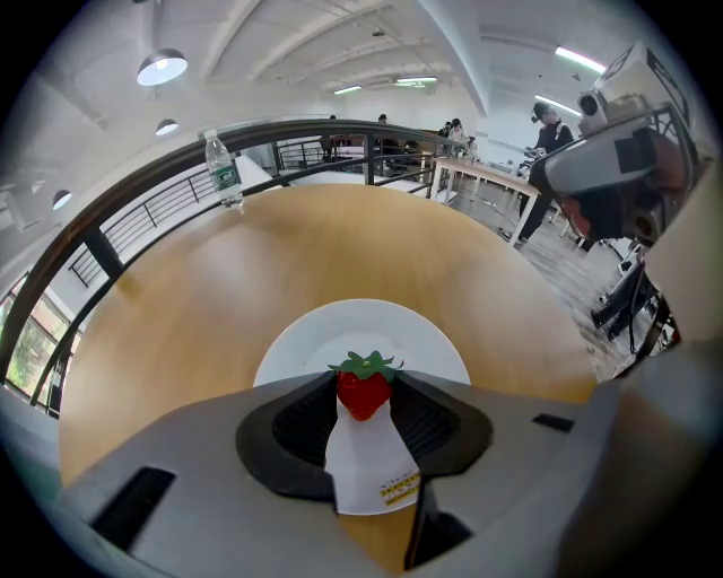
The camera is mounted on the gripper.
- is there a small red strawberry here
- Yes
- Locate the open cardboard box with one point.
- No open cardboard box visible
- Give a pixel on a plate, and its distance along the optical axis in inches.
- x=363, y=333, 5.4 in
